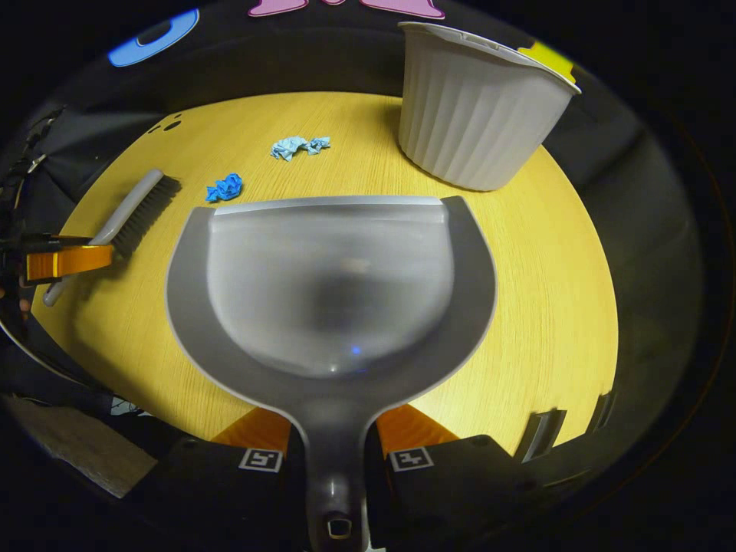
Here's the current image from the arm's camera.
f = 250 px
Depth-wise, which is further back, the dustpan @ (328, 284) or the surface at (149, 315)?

the surface at (149, 315)

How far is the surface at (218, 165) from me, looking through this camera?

29 centimeters

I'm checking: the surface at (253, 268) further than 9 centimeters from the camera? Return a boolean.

true

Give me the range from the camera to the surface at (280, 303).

15 centimeters

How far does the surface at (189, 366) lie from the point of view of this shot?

18 centimeters

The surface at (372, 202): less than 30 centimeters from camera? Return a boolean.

true

